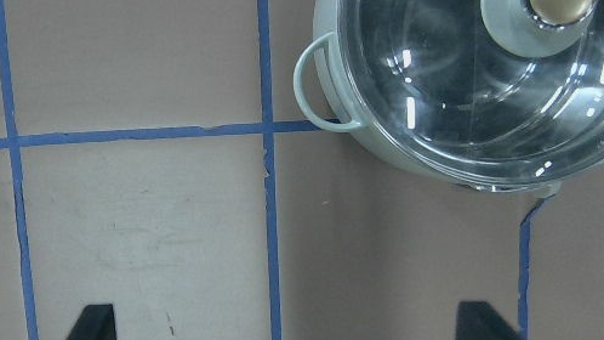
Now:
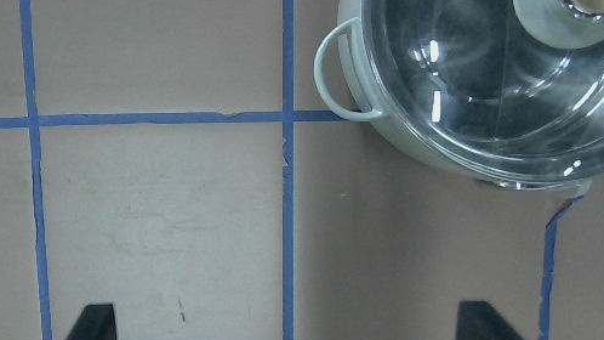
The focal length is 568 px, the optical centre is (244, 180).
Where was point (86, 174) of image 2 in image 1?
[69, 193]
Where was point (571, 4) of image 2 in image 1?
[536, 15]
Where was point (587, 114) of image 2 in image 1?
[554, 117]
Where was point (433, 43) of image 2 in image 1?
[406, 52]
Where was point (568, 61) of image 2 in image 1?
[533, 66]
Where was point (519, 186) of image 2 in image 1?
[494, 189]
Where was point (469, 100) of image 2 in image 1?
[443, 106]
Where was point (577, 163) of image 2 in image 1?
[548, 164]
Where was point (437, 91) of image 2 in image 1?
[410, 98]
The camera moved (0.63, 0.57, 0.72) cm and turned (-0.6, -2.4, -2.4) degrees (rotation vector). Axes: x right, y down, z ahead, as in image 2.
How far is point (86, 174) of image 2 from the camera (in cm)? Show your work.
In image 1: (69, 193)
Lens distortion: small
Corrected for the turn = (69, 193) rotated by (0.6, 2.4, 2.4) degrees = (94, 180)
Disparity in x = 94 − 86 = 8 px, too small to triangulate
Estimated depth ≈ 53.8 cm
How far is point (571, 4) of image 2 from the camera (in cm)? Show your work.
In image 1: (536, 15)
Lens distortion: small
Corrected for the turn = (536, 15) rotated by (0.6, 2.4, 2.4) degrees = (575, 18)
Disparity in y = 18 − 4 = 14 px
Pixels from centre = 18 − 180 = -162 px
Depth = (focal length × move down − pixels from centre × move ahead) / disparity = (568 × 0.57 − (-162) × 0.72) / 14 = (323.76 − (-116.64)) / 14 = 440.4 / 14 = 31.5 cm
